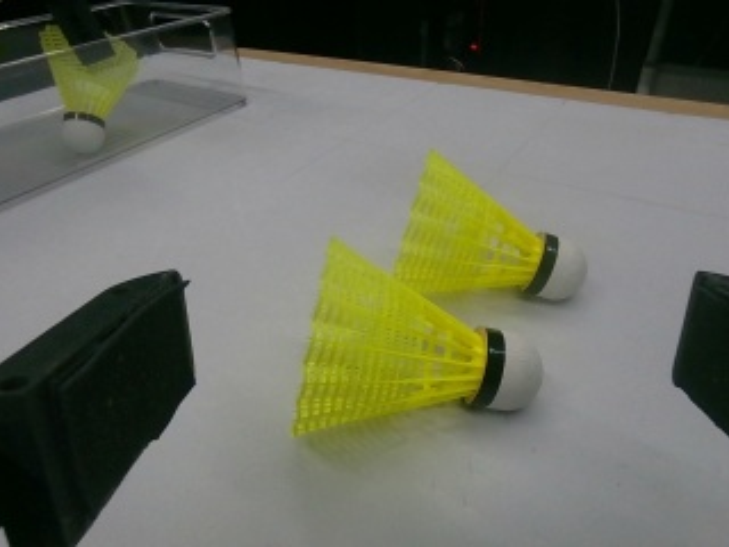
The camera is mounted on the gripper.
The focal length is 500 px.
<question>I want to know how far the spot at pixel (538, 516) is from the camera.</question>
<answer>roughly 0.14 m</answer>
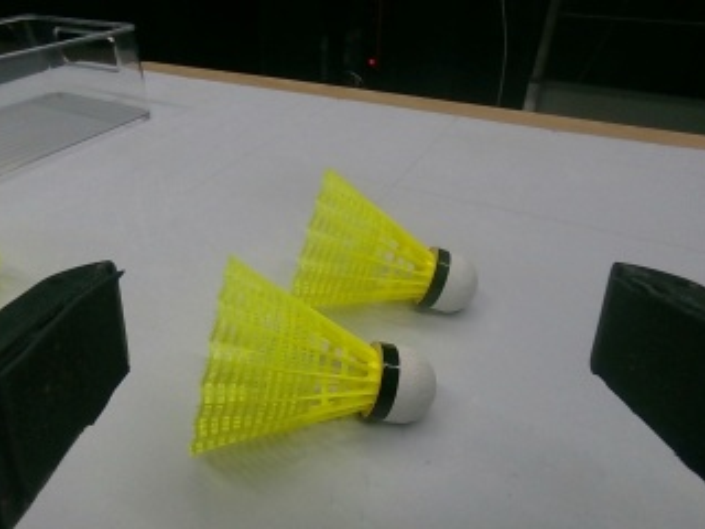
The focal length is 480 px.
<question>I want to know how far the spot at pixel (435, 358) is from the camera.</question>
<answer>roughly 0.20 m</answer>
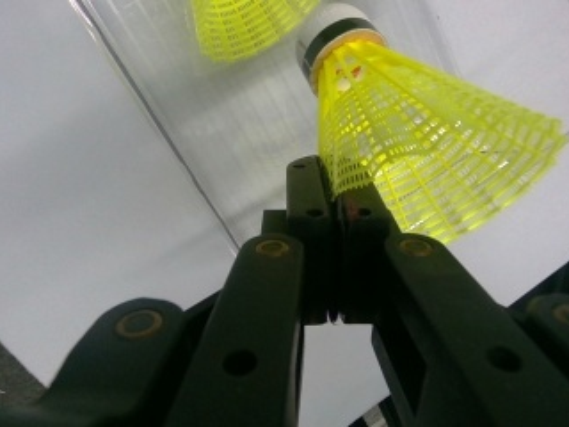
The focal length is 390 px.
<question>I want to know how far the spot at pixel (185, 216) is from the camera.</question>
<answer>roughly 0.19 m</answer>
